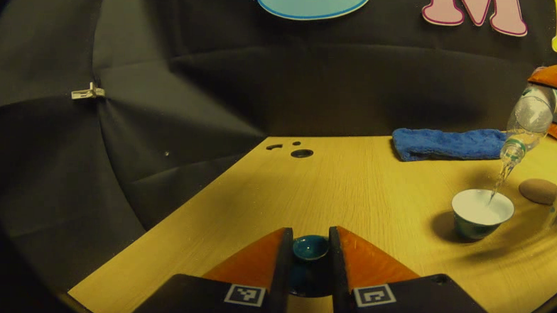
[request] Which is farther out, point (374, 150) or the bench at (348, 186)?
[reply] point (374, 150)
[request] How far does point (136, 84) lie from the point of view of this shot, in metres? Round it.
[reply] 0.55 m
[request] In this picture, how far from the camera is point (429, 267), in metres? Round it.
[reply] 0.18 m
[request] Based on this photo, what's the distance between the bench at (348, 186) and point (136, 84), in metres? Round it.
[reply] 0.64 m
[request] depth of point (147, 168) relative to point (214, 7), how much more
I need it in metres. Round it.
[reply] 0.19 m
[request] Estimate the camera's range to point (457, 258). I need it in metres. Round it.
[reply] 0.17 m
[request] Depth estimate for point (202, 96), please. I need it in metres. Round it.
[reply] 0.63 m
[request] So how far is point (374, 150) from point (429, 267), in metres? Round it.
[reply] 0.39 m
